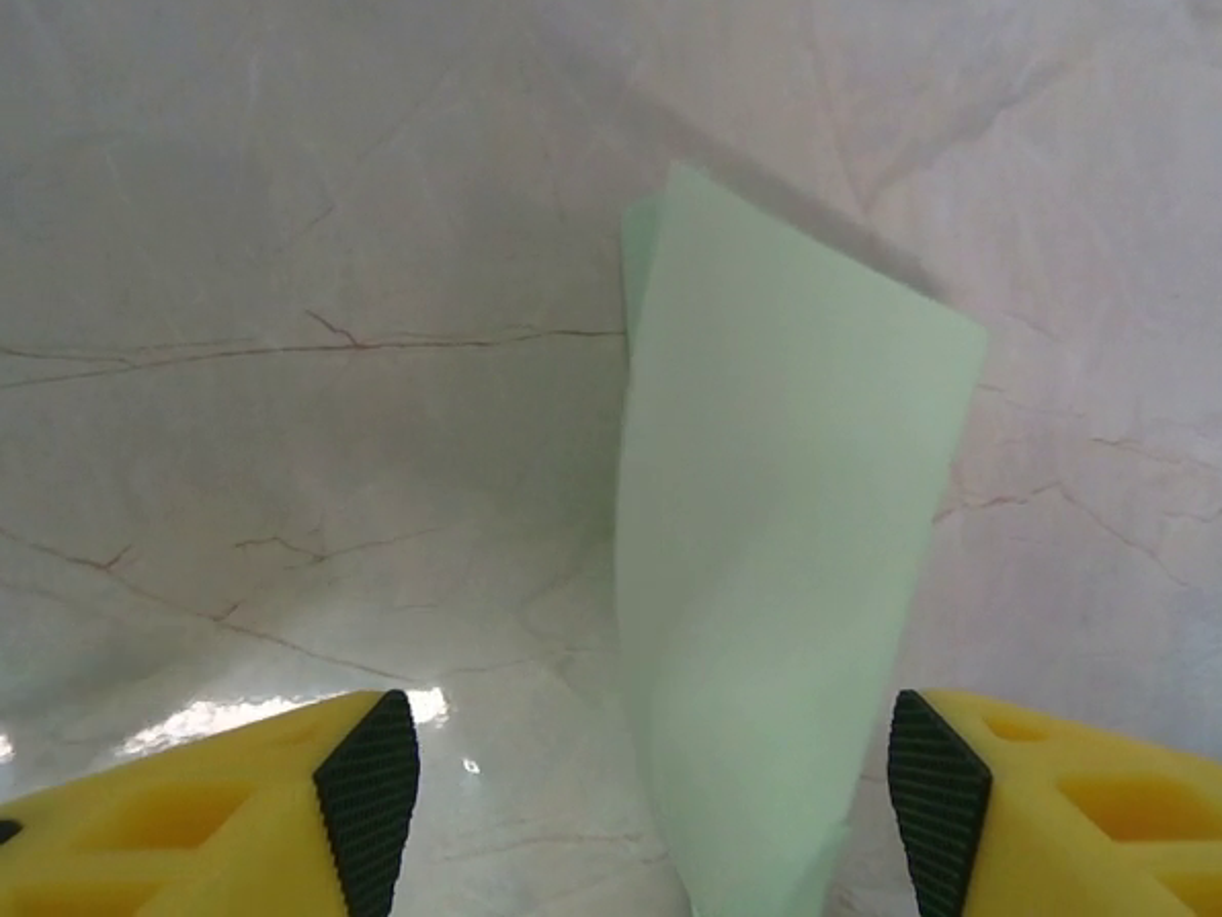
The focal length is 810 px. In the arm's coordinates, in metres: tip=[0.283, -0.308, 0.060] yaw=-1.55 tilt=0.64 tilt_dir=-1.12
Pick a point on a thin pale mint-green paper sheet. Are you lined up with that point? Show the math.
Thin pale mint-green paper sheet: pixel (800, 384)
Where the gripper would land if lowered vertically: (507, 612)
Error right in the image ≈ 0.057 m
Error up in the image ≈ 0.031 m
Image right, in the arm's axes = (cos(yaw), sin(yaw)) = (cos(-1.55), sin(-1.55)) = (0.021, -1.000)
Image up, in the arm's axes = (-sin(yaw), cos(yaw)) = (1.000, 0.021)
Move = error right × image right + error up × image up = 0.057 × (0.021, -1.000) + 0.031 × (1.000, 0.021) = (0.032, -0.056) m
Goal = tip + move = (0.283, -0.308) + (0.032, -0.056) = (0.315, -0.364) m
Distance to move = √(0.032² + (-0.056)²) = 0.064 m
Lined up (within 0.02 m)? 0.064 ≥ 0.02, so no
